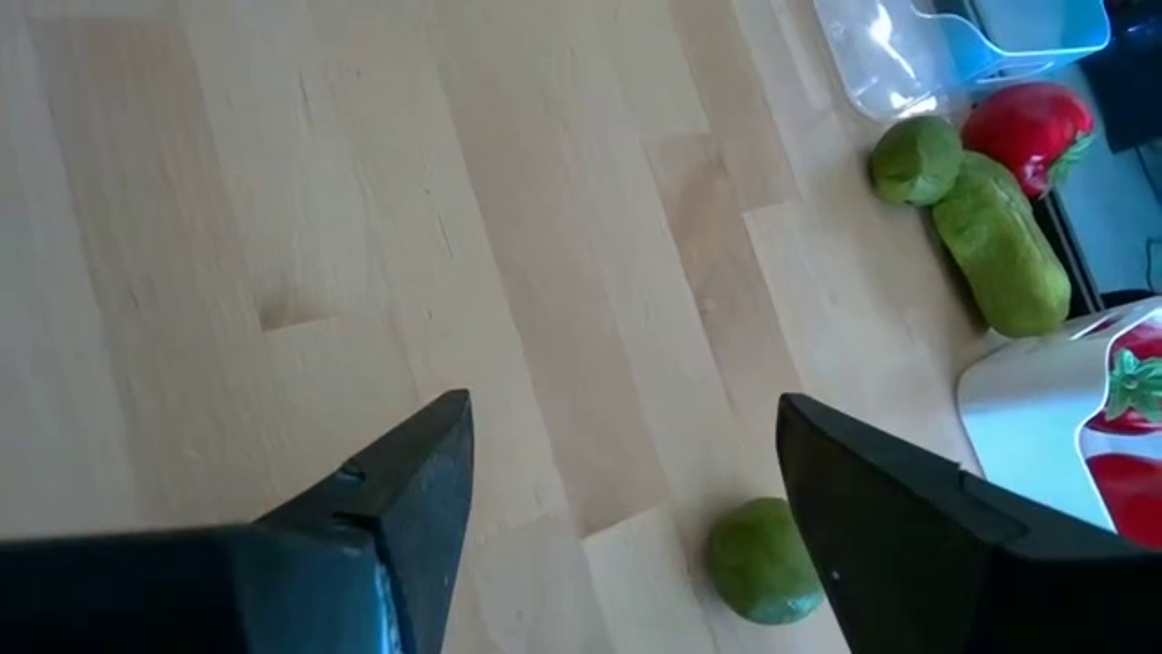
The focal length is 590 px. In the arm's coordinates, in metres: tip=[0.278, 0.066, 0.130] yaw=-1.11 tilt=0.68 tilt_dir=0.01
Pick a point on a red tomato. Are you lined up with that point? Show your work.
Red tomato: pixel (1030, 126)
Going straight down, the gripper lands at: (486, 452)
Gap right in the picture: about 0.315 m
Gap up in the picture: about 0.198 m
Picture right, in the arm's axes = (cos(yaw), sin(yaw)) = (cos(-1.11), sin(-1.11)) = (0.445, -0.896)
Picture up, in the arm's axes = (-sin(yaw), cos(yaw)) = (0.896, 0.445)
Move = gap right * picture right + gap up * picture up = 0.315 * (0.445, -0.896) + 0.198 * (0.896, 0.445) = (0.318, -0.194) m
Target = tip + move = (0.278, 0.066) + (0.318, -0.194) = (0.596, -0.128) m
Distance to move = sqrt(0.318^2 + (-0.194)^2) = 0.373 m
Lined up (within 0.02 m)? 0.373 >= 0.02, so no
